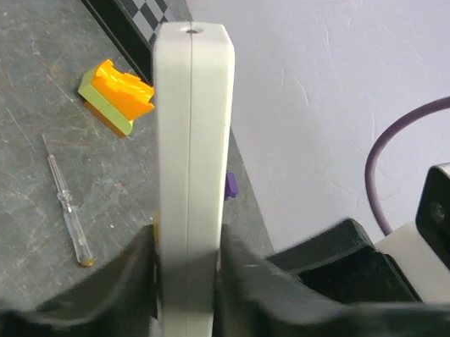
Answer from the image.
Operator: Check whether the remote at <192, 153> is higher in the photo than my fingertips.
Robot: Yes.
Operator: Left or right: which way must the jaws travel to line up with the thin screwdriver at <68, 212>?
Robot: I'm going with left.
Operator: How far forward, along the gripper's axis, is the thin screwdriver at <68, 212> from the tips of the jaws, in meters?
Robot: Approx. 0.12 meters.
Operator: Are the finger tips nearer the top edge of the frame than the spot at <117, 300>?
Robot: Yes.
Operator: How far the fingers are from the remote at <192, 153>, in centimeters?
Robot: It's 6 centimeters.
